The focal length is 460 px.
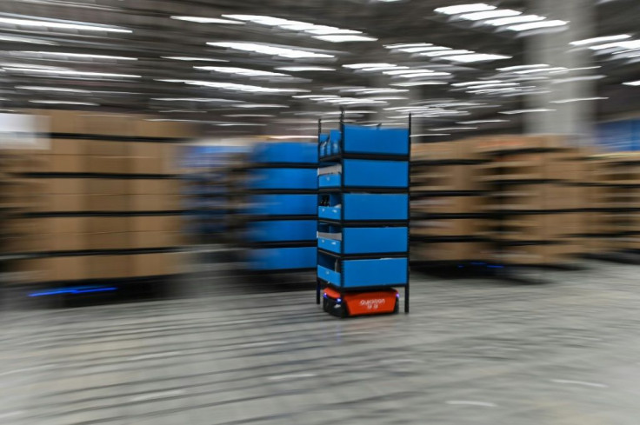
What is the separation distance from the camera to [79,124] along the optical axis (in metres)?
5.48

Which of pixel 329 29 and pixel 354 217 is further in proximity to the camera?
pixel 329 29

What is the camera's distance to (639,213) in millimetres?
8961

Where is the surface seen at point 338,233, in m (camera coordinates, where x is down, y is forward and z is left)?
(0.23, 4.92, -0.20)

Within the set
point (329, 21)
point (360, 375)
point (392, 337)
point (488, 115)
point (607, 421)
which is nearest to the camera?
point (607, 421)

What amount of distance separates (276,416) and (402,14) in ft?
33.7

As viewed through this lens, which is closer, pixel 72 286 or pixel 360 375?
pixel 360 375

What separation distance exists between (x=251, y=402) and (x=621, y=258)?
928 centimetres

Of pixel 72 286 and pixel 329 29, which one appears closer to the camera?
pixel 72 286

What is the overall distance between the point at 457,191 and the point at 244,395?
523cm

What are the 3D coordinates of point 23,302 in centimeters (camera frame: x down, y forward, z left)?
(110, 562, 366)

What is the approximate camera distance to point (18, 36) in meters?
10.8

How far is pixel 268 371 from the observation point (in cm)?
333

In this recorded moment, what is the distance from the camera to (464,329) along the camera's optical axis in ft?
14.4

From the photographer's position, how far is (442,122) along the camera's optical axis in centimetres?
2509

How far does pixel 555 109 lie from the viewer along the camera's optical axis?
9047 mm

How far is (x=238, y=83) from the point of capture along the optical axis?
1564 cm

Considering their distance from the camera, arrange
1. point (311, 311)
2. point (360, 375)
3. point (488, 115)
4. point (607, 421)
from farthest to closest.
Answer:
point (488, 115) → point (311, 311) → point (360, 375) → point (607, 421)

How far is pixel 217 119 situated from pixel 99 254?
17.3 m

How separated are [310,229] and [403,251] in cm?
185

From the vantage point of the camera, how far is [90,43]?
37.4 feet

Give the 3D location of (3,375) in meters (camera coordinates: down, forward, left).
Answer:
(1.20, 3.34, 2.32)

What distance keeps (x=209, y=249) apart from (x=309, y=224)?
4795 mm
